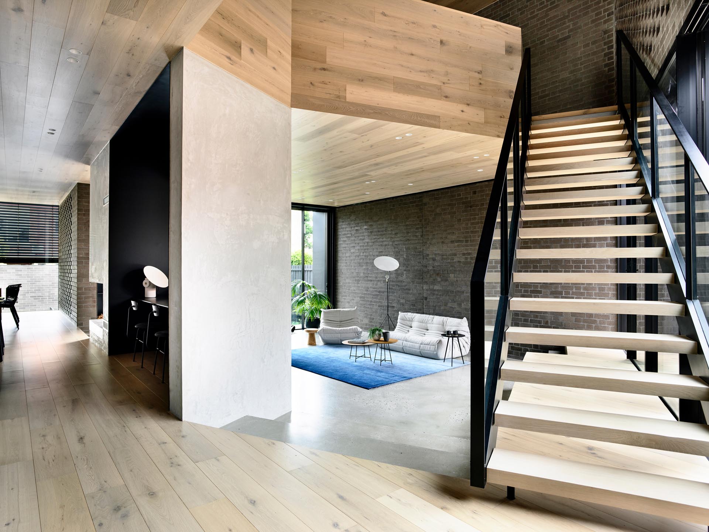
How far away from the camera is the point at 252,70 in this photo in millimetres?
3777

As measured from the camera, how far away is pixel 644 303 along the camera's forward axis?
268cm

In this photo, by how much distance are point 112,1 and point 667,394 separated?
3.83 meters

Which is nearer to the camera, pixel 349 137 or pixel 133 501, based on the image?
pixel 133 501

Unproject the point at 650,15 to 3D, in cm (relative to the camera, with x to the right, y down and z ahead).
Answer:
(340, -288, 491)

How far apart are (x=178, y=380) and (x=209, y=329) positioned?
43 centimetres

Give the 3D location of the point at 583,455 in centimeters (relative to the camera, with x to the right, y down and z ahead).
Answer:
(124, 103, 232)

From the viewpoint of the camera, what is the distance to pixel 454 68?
201 inches

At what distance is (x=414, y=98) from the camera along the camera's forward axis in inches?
191

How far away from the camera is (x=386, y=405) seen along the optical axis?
5.32 metres

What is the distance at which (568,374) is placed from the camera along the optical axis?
237cm

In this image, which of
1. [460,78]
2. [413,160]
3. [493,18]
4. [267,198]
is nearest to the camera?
[267,198]

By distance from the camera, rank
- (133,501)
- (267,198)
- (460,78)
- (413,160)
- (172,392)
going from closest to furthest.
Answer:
(133,501)
(172,392)
(267,198)
(460,78)
(413,160)

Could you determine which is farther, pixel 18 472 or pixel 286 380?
pixel 286 380

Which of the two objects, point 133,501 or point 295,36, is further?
point 295,36

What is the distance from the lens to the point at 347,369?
7.03 metres

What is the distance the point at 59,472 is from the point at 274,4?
4016mm

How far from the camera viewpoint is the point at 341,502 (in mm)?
2021

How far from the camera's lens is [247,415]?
3684mm

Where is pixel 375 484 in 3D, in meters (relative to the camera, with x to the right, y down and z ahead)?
(0.11, 1.12, 2.18)

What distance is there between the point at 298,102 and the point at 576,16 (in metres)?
5.62

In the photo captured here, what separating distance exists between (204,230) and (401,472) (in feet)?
7.38

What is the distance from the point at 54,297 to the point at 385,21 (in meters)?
10.7
